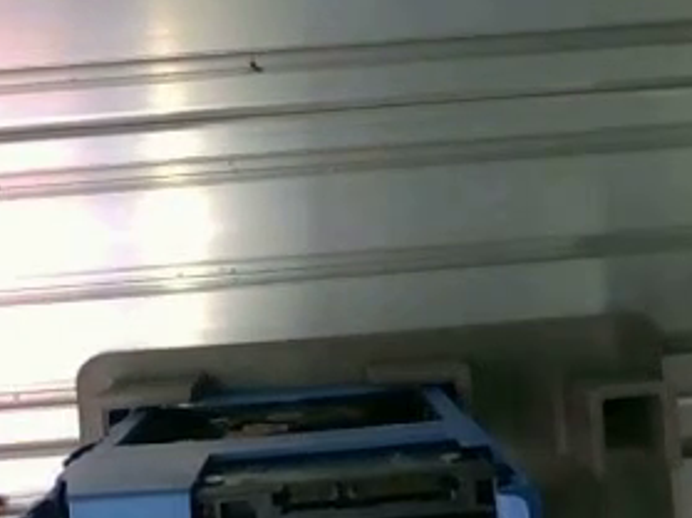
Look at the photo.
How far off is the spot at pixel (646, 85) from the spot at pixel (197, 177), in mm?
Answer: 177mm
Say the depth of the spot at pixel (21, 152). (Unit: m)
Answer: 0.372m
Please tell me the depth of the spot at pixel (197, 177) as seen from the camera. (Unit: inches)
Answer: 14.7in
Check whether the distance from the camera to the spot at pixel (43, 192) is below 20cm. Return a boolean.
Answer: False
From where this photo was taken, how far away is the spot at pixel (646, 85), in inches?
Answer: 14.9in
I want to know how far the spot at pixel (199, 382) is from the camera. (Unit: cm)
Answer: 35.9cm
